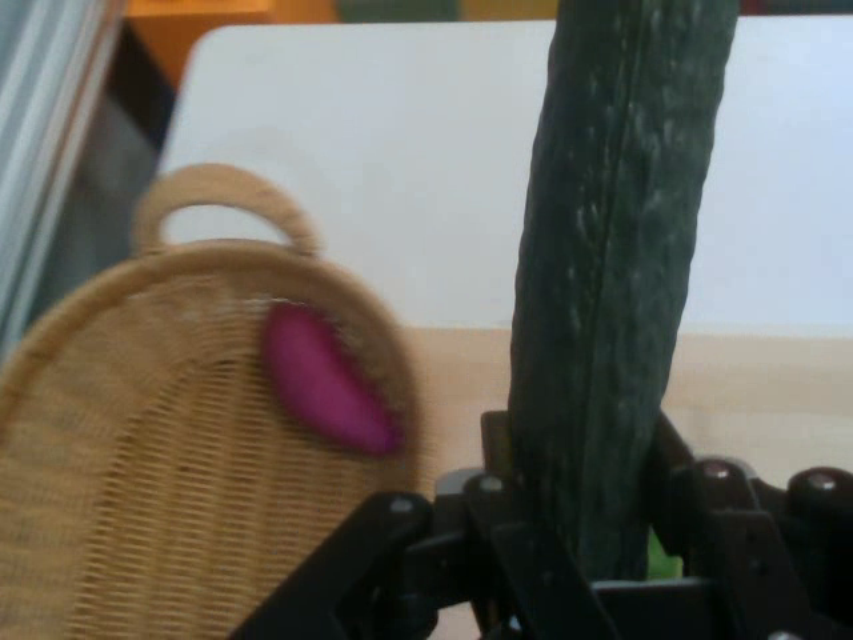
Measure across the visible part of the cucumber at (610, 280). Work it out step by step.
Real size ≈ 3.1 cm
Edges: (519, 266), (686, 293)
Size in the image = √((686 - 519)² + (293 - 266)²) = 169 px
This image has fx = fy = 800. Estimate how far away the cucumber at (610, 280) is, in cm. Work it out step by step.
Depth = focal length × real size / size in the image = 800 × 3.1 / 169 = 14.7 cm
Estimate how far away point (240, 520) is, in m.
0.475
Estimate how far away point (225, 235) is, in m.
0.565
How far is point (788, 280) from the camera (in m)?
0.506
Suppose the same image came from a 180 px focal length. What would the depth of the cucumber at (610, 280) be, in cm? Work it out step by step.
Depth = focal length × real size / size in the image = 180 × 3.1 / 169 = 3.3 cm
